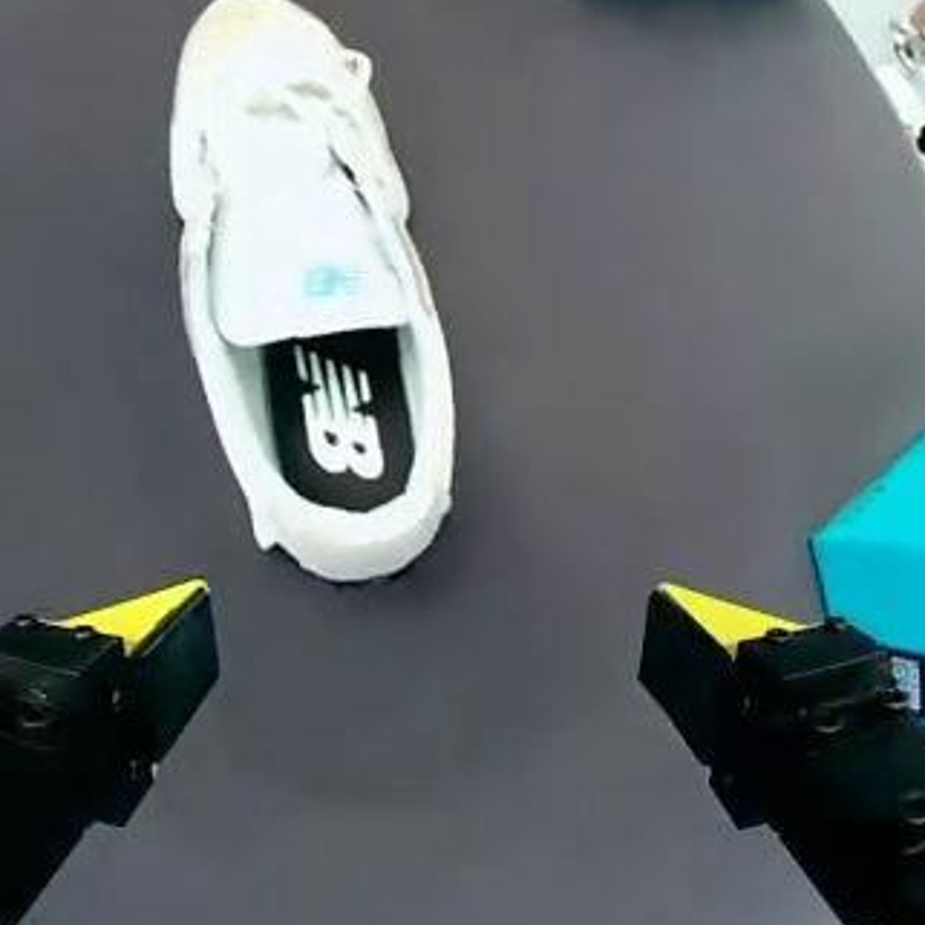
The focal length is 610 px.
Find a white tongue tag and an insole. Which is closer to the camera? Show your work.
White tongue tag: pixel (298, 263), depth: about 20.2 cm
Insole: pixel (338, 387), depth: about 25.5 cm
Compare the depths: 20.2 < 25.5
Answer: white tongue tag
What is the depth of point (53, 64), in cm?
28.6
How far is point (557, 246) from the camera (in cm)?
32.5
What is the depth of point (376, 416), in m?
0.26
